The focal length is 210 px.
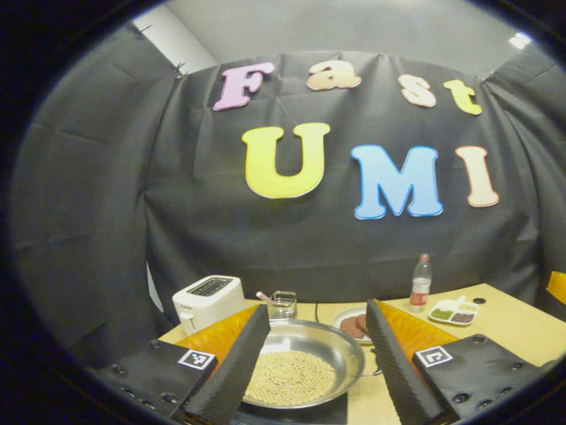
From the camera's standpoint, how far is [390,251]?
0.740 m

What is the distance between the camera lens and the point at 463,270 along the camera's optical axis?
25.49 inches

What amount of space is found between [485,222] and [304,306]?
0.961 meters

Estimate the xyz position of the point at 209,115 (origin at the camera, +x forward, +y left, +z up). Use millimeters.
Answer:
(916, 397, 563)

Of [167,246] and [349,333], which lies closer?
[349,333]

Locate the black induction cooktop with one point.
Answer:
(287, 423)

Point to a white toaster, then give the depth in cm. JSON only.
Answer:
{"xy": [208, 298], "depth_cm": 48.6}

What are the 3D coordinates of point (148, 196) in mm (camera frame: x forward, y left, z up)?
(912, 706, 97)

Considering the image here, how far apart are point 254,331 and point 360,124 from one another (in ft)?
3.035

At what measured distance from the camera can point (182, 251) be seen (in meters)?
0.897

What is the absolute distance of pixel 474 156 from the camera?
64.2 cm

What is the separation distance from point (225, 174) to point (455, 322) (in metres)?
1.092

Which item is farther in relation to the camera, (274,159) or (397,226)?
(274,159)

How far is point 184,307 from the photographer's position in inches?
18.14

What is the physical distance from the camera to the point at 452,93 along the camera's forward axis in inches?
27.05

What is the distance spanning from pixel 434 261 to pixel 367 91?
958 mm

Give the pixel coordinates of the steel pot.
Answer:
[343, 350]

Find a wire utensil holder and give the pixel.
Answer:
(284, 302)

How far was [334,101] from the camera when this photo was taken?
809 mm

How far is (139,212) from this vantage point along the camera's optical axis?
2.693ft
